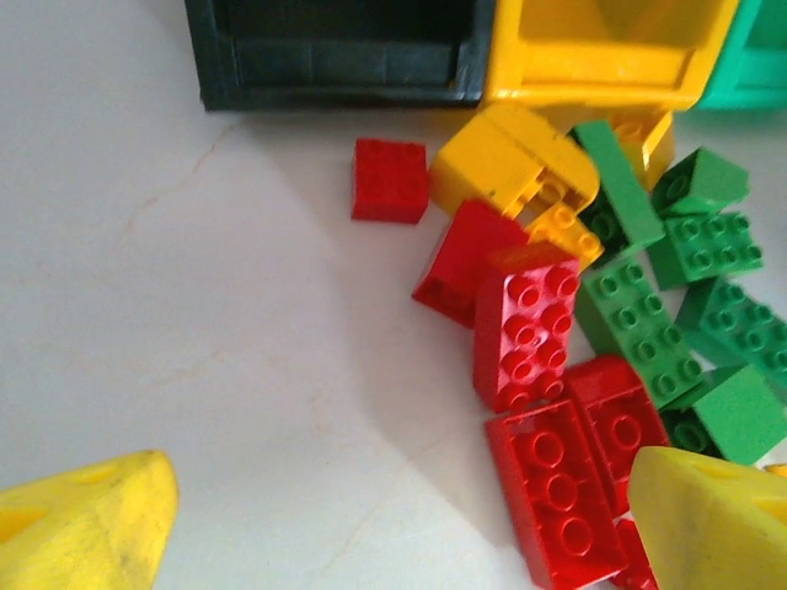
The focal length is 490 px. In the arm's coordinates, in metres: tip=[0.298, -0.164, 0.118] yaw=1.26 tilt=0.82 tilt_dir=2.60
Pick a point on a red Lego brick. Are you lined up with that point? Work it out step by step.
Red Lego brick: at (391, 181)
Where the gripper would land, going straight down: (340, 472)
Error right in the image ~ 0.016 m
Error up in the image ~ 0.119 m
Image right, in the arm's axes = (cos(yaw), sin(yaw)) = (cos(1.26), sin(1.26)) = (0.306, 0.952)
Image up, in the arm's axes = (-sin(yaw), cos(yaw)) = (-0.952, 0.306)
Move = error right * image right + error up * image up = 0.016 * (0.306, 0.952) + 0.119 * (-0.952, 0.306) = (-0.108, 0.052) m
Goal = tip + move = (0.298, -0.164) + (-0.108, 0.052) = (0.190, -0.112) m
Length of the move = sqrt((-0.108)**2 + 0.052**2) = 0.120 m
Lined up (within 0.02 m)? 0.120 >= 0.02, so no
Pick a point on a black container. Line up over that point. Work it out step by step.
Black container: at (268, 54)
Where the gripper would land, going straight down: (340, 472)
Error right in the image ~ -0.038 m
Error up in the image ~ 0.156 m
Image right, in the arm's axes = (cos(yaw), sin(yaw)) = (cos(1.26), sin(1.26)) = (0.306, 0.952)
Image up, in the arm's axes = (-sin(yaw), cos(yaw)) = (-0.952, 0.306)
Move = error right * image right + error up * image up = -0.038 * (0.306, 0.952) + 0.156 * (-0.952, 0.306) = (-0.160, 0.012) m
Goal = tip + move = (0.298, -0.164) + (-0.160, 0.012) = (0.138, -0.152) m
Length of the move = sqrt((-0.160)**2 + 0.012**2) = 0.160 m
Lined up before the move (within 0.02 m)? 0.160 >= 0.02, so no
